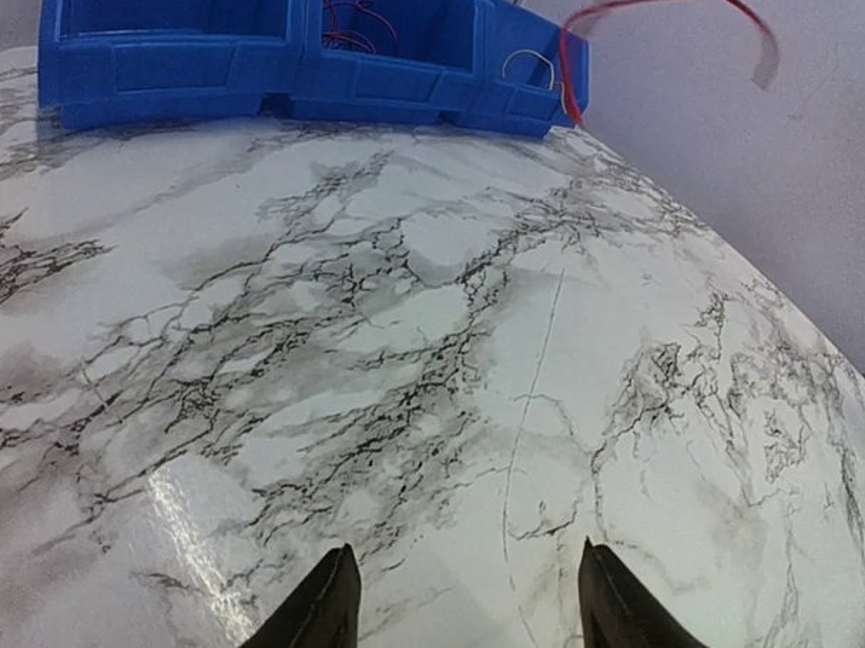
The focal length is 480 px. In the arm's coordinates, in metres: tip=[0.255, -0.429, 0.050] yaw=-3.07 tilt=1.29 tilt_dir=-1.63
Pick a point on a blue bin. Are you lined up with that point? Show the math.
Blue bin: at (413, 80)
Where the gripper would land if lowered straight down: (413, 610)
Offset right in the image ~ -0.041 m
Offset up in the image ~ 0.312 m
Image right, in the arm's axes = (cos(yaw), sin(yaw)) = (cos(-3.07), sin(-3.07)) = (-0.997, -0.072)
Image up, in the arm's axes = (-sin(yaw), cos(yaw)) = (0.072, -0.997)
Move = offset right * image right + offset up * image up = -0.041 * (-0.997, -0.072) + 0.312 * (0.072, -0.997) = (0.063, -0.308) m
New position = tip + move = (0.255, -0.429) + (0.063, -0.308) = (0.318, -0.737) m
Distance to move = sqrt(0.063**2 + (-0.308)**2) = 0.314 m
Lined up (within 0.02 m)? 0.314 >= 0.02, so no
